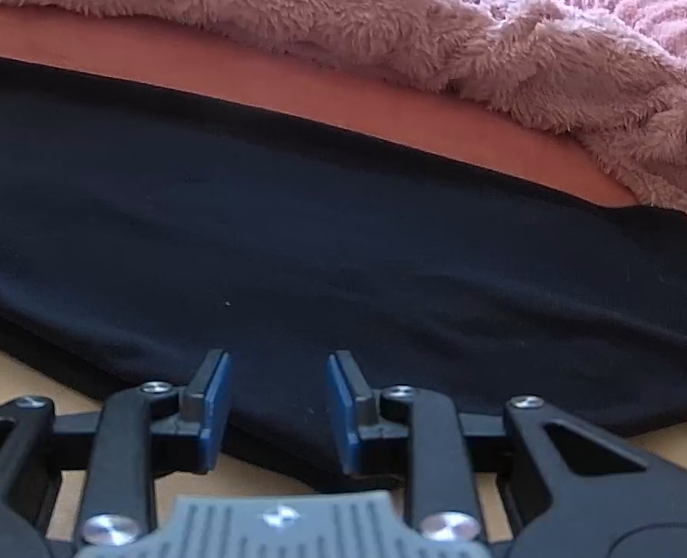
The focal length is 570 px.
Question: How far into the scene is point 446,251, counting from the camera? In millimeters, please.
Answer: Estimated at 319 millimeters.

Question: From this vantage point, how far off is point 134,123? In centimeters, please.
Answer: It's 32.5 centimeters away.

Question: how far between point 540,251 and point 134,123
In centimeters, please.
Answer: About 26.3 centimeters, straight-line.

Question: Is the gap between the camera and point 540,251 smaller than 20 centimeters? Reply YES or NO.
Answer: NO

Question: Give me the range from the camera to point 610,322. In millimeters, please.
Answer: 304 millimeters.

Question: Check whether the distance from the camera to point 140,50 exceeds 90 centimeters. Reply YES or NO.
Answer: NO

